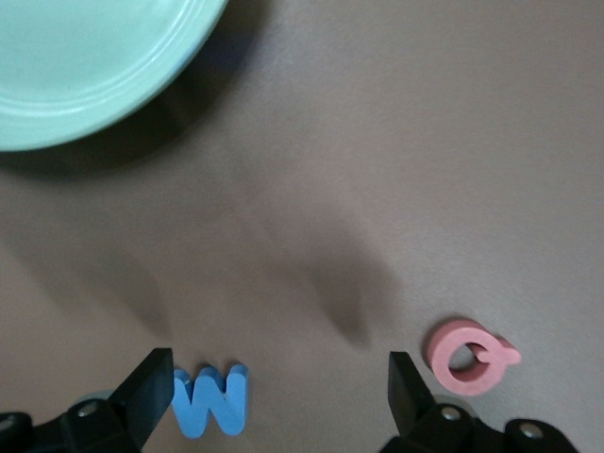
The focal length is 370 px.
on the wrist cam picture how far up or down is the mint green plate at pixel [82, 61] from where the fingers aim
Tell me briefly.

Approximately 5.3 inches up.

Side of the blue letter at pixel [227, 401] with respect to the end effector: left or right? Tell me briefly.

Hmm, left.

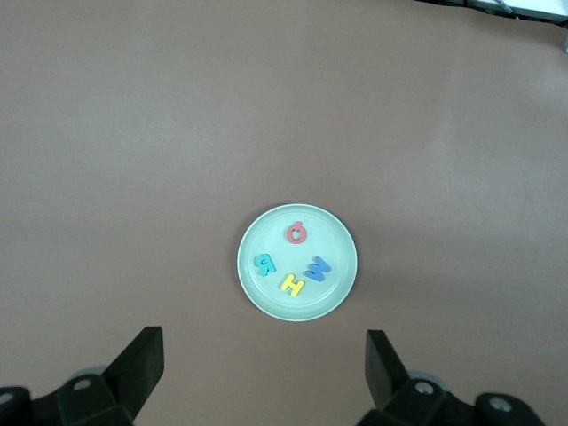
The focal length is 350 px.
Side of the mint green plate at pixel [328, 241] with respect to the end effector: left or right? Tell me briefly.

Hmm, right.

